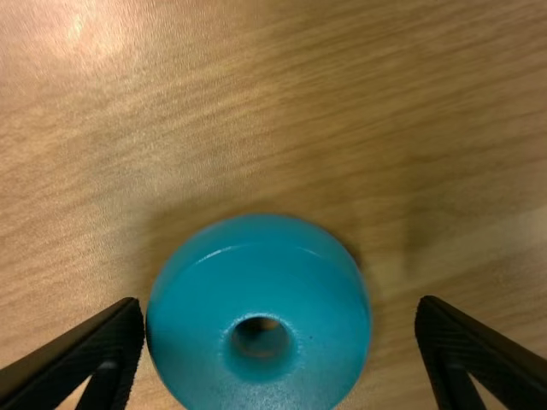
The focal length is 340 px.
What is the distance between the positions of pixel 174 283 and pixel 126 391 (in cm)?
2.4

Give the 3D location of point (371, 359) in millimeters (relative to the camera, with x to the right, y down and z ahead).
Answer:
(32, 52, 112)

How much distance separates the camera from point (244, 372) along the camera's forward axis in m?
0.086

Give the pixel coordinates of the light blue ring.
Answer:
(261,289)

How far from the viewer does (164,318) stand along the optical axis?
0.081m

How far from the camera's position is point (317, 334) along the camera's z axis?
0.083 meters

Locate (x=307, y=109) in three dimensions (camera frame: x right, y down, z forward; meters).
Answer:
(0.009, -0.026, 0.093)

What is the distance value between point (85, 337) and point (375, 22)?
10.1 centimetres

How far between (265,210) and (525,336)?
0.323 ft

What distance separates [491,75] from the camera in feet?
0.303

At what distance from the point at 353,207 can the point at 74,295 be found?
0.089 meters

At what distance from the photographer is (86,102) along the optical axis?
0.090m

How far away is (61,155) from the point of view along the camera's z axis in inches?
3.65

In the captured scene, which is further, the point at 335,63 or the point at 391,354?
the point at 391,354

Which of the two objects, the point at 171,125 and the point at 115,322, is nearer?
the point at 115,322

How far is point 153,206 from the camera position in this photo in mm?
97

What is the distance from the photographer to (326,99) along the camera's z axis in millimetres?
92
